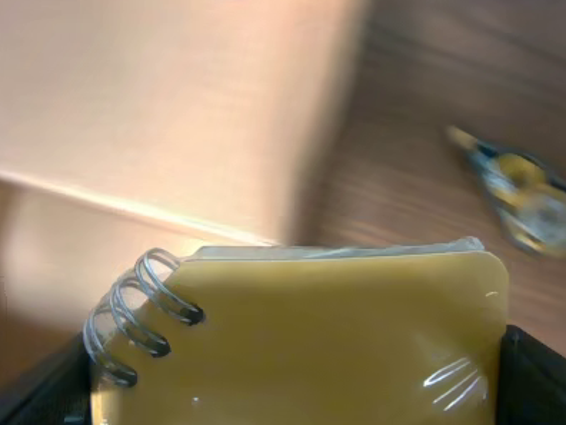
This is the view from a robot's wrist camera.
Which has the larger depth value, the lid at pixel column 153, row 70 or the correction tape dispenser at pixel column 528, row 205?
Answer:
The correction tape dispenser, by depth.
Check: the point at column 448, row 241 nearer than 27 inches to camera? Return a boolean.
Answer:
true
Estimate the distance that separates the lid at pixel column 153, row 70 and the correction tape dispenser at pixel column 528, row 205.
Answer:
The distance is about 8.6 inches.
Please determine whether the point at column 259, row 5 is closer to the camera than the yellow spiral notebook at pixel column 309, row 349. Return a boolean.
Answer:
false
Distance of the point at column 243, row 288 from camera < 4.9 inches? Return a boolean.
Answer:
true
Camera-to-point at column 325, row 213 range?
Answer:
11.3 inches from the camera.
